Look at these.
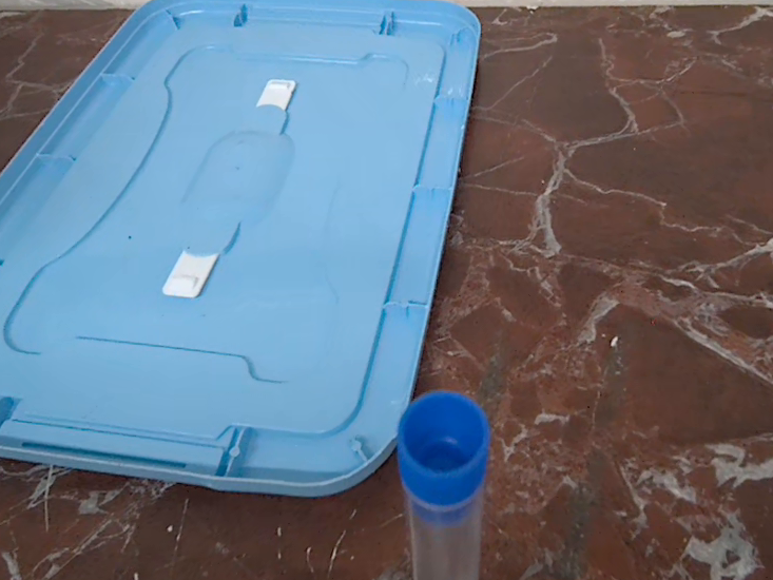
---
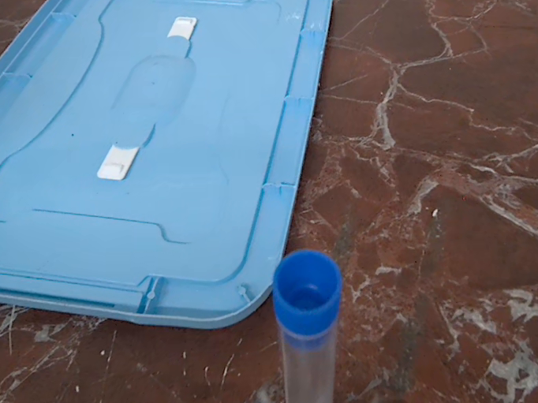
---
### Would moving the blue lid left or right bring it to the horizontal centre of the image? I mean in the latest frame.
right

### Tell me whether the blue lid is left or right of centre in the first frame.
left

